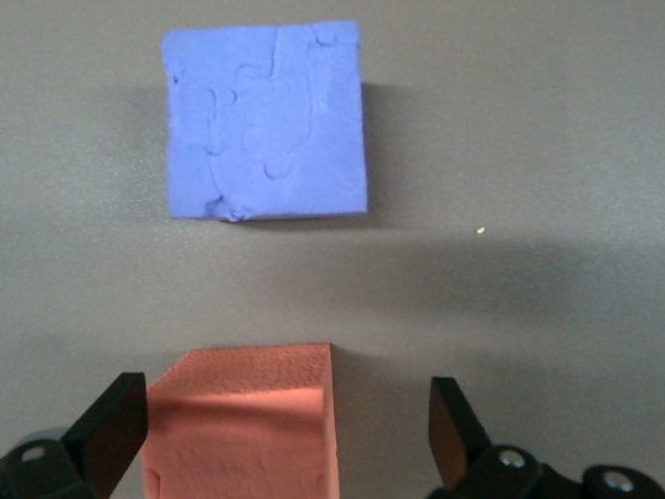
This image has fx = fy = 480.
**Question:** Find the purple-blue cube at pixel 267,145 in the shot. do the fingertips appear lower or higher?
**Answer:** Lower.

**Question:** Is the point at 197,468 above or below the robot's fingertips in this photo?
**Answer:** Below.

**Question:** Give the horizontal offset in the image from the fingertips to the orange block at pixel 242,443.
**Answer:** Left by 0.013 metres.

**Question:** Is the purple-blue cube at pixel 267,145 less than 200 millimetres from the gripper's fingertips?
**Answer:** Yes.

